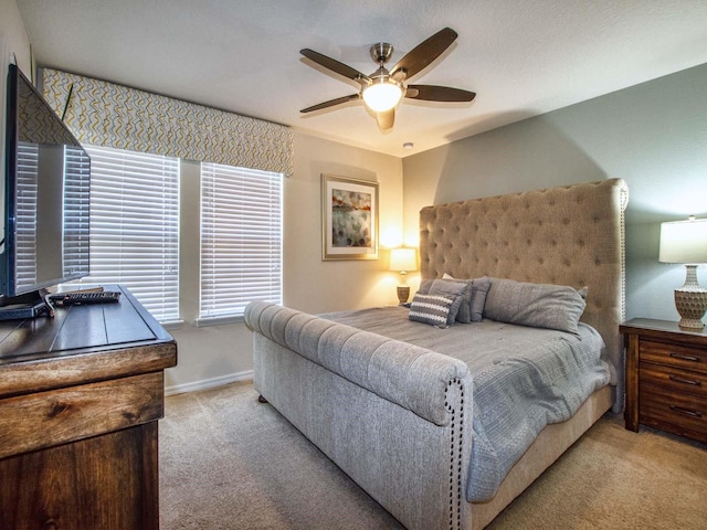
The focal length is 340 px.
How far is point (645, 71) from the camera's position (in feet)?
8.02

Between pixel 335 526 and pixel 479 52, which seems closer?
pixel 335 526

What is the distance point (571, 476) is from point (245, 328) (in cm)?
276

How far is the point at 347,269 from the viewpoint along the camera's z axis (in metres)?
4.07

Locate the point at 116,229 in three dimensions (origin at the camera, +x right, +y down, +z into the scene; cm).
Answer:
(-191, -29, 273)

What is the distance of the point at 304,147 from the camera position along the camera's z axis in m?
3.69

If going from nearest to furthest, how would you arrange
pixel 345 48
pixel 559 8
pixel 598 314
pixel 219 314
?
pixel 559 8
pixel 345 48
pixel 598 314
pixel 219 314

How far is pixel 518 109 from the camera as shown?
309 centimetres

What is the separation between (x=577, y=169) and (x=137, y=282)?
3.88m

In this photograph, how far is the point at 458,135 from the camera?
3729mm

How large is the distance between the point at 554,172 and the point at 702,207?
1049mm

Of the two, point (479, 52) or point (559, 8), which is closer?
point (559, 8)

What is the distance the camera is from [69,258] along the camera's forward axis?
1.34 m

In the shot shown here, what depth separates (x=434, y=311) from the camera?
264 centimetres

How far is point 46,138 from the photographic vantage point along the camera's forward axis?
1039 mm

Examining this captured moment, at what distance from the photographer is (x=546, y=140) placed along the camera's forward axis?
3.16 m

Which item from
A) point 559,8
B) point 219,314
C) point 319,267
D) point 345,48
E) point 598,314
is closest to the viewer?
point 559,8

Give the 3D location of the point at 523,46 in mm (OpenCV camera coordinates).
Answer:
(1087, -1398, 2172)

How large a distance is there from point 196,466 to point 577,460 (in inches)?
88.1

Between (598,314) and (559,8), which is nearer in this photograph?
(559,8)

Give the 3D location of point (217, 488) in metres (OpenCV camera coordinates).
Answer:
(-0.72, 1.18, 1.79)

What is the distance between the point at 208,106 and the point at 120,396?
10.0 ft

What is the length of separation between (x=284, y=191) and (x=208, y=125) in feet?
3.03
